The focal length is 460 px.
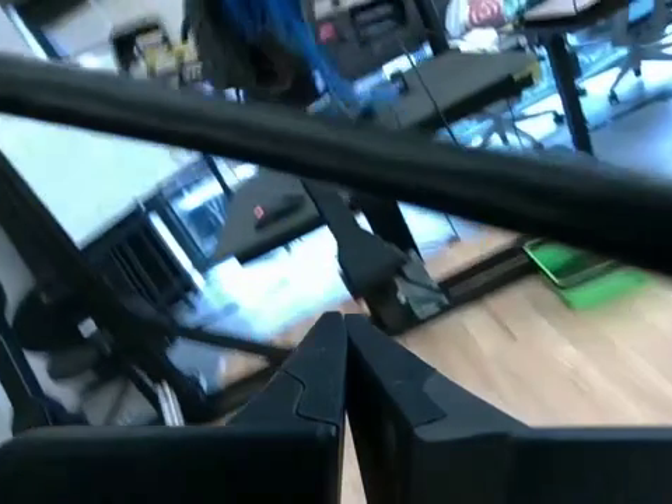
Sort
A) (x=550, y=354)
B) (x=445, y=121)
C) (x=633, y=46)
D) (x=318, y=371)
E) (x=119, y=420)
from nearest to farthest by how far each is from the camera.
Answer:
(x=318, y=371) → (x=550, y=354) → (x=445, y=121) → (x=119, y=420) → (x=633, y=46)

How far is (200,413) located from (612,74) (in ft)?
11.759

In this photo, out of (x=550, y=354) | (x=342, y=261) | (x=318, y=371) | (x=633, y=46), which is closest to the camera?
(x=318, y=371)

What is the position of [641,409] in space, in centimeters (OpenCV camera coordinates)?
(29.0, 15.0, 44.9)

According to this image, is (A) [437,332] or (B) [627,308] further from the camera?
(A) [437,332]

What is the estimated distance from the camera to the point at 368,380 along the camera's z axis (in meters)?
0.076

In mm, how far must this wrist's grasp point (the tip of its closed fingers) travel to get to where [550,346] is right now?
527

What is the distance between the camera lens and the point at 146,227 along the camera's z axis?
119.30 inches

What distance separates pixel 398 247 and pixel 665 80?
3.020 meters

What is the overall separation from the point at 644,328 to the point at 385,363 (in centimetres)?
56.2

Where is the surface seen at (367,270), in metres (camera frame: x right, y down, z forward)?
(0.043, 0.027, 0.649)

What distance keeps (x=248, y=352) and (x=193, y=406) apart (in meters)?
0.142

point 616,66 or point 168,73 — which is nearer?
point 168,73

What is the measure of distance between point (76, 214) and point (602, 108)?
337.0 cm

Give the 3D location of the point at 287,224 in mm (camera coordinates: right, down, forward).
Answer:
(-107, -59, 981)

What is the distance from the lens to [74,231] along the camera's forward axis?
256.3 cm

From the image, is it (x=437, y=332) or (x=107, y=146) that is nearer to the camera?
(x=437, y=332)

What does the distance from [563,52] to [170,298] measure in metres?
2.804

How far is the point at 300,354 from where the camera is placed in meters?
0.080

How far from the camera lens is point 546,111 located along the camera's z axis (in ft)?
9.877

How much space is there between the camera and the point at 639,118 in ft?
8.998

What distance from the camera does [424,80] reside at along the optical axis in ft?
3.727

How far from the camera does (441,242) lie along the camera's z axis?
0.883 meters

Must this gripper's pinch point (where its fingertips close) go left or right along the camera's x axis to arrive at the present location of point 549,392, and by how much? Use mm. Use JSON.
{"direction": "right", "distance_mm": 230}

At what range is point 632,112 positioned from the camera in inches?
111.50

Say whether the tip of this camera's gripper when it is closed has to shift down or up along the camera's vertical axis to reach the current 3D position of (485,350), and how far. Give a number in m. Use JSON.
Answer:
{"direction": "down", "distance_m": 0.110}

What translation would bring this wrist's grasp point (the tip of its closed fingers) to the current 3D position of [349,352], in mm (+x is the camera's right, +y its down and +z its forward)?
(0, 0, -24)
